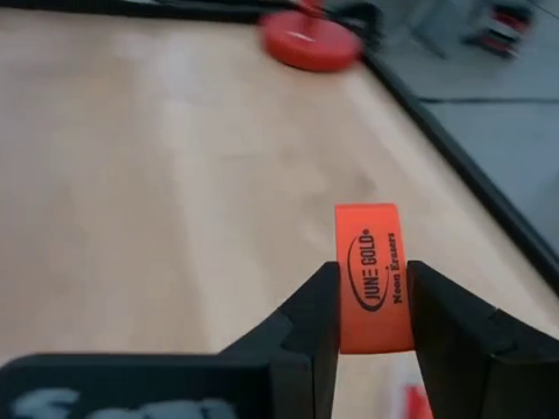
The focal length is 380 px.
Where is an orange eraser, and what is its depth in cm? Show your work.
Location: (373, 274)
Endpoints: (371, 204), (377, 353)
Apparent span = √((377 - 371)² + (353 - 204)²) = 149 px
Real span ≈ 4.3 cm
Depth = focal length × real span / apparent span = 380 × 4.3 / 149 = 11.0 cm
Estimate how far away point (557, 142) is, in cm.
245.2
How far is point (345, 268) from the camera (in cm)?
10.6
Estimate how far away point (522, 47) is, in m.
3.56
